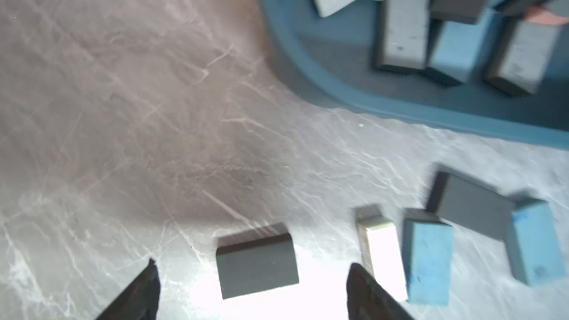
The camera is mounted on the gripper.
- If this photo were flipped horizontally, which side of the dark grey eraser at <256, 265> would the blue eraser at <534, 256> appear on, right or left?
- Left
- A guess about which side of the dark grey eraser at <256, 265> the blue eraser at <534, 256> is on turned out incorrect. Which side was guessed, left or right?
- Left
